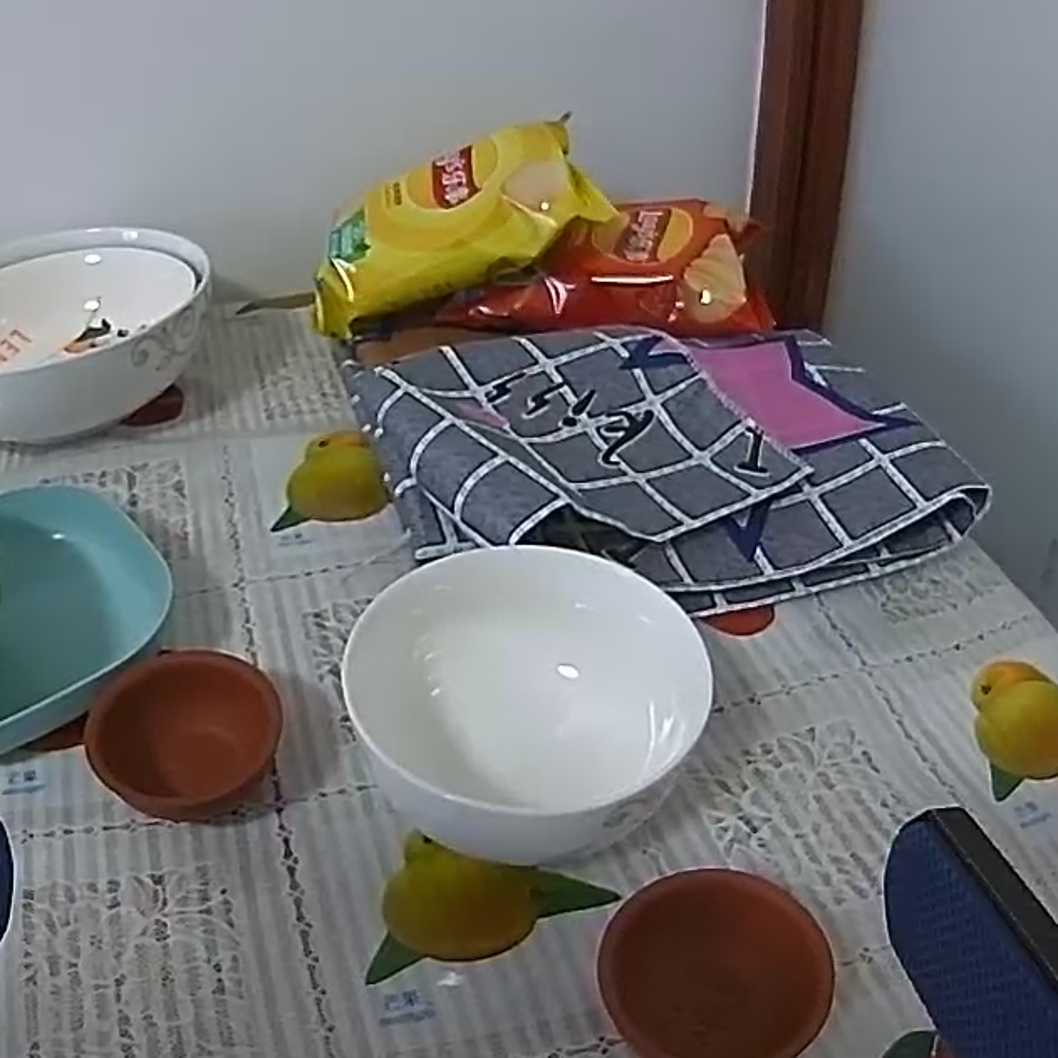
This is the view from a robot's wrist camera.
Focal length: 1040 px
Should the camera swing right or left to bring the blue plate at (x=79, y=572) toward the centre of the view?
Left.

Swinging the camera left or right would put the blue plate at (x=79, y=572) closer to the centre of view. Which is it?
Left.

